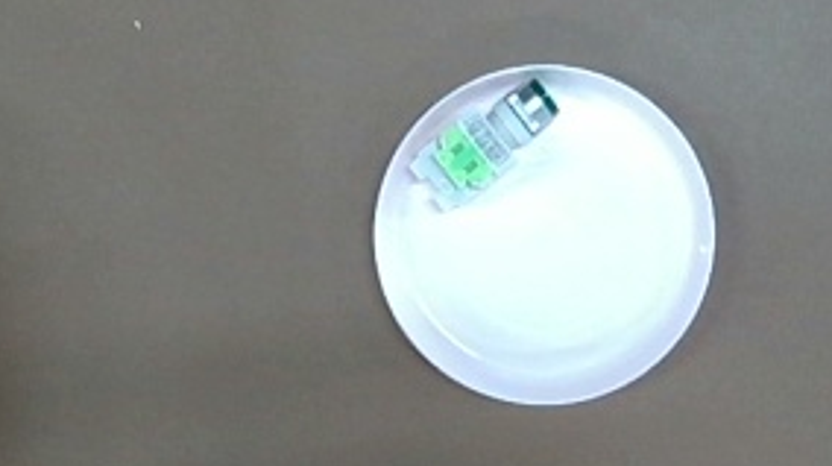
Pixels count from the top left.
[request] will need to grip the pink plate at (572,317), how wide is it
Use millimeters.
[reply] 186
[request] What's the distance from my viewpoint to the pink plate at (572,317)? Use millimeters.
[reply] 634
